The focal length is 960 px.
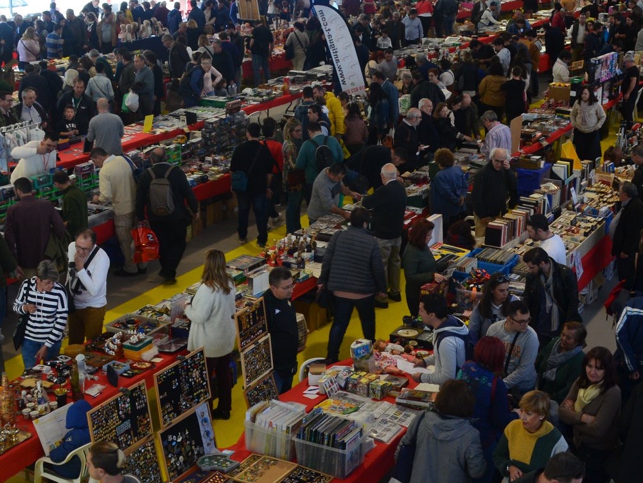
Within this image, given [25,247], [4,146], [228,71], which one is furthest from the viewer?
[228,71]

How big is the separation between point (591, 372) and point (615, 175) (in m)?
5.15

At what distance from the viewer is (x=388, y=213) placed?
824 centimetres

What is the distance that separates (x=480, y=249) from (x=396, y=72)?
20.2 ft

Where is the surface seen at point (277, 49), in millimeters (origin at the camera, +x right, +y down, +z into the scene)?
(-805, -3542, 17766)

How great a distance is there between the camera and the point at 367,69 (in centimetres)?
1373

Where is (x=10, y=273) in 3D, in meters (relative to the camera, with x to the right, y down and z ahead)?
(-2.36, 0.24, 7.49)

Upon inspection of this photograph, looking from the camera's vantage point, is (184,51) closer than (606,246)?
No

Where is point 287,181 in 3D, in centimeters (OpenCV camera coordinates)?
(-35, -63, 996)

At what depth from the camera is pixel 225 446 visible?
6.81m

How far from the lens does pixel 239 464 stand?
544 centimetres

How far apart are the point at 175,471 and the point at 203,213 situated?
5379 mm

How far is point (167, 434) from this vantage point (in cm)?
576

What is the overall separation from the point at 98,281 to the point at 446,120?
221 inches

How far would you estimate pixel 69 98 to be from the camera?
11840 mm

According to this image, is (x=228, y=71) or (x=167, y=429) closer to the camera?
(x=167, y=429)

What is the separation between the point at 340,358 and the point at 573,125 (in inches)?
205

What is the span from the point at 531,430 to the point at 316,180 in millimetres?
4939

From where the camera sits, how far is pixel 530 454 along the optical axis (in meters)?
4.54

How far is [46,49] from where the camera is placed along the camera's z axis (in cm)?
1630

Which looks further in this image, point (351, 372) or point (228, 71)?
point (228, 71)

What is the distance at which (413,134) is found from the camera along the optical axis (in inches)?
414

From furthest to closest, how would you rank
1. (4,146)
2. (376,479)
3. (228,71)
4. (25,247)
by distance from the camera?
1. (228,71)
2. (4,146)
3. (25,247)
4. (376,479)
